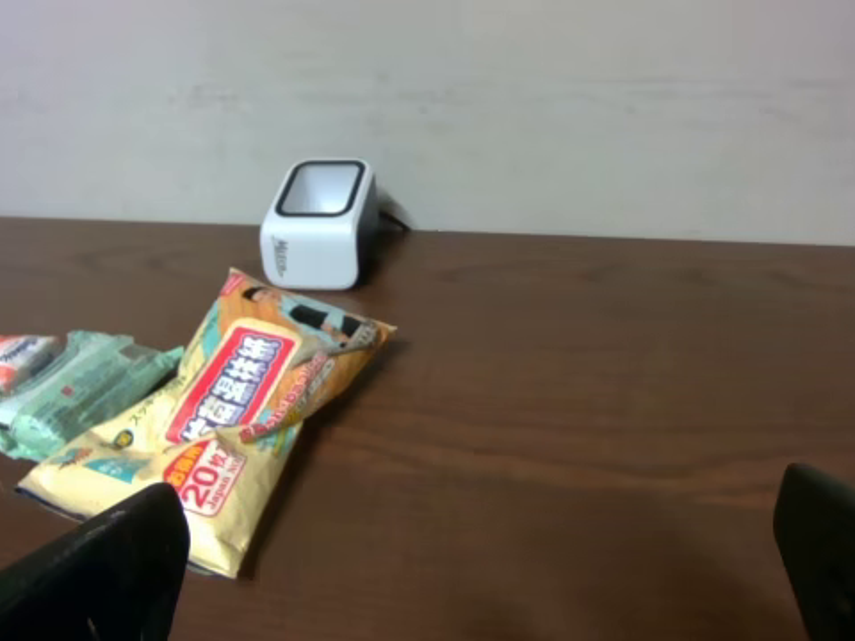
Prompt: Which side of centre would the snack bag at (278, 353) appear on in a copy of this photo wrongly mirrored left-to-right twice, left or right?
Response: Left

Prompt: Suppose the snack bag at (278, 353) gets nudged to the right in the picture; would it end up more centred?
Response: Yes

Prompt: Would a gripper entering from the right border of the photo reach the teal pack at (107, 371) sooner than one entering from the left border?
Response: No

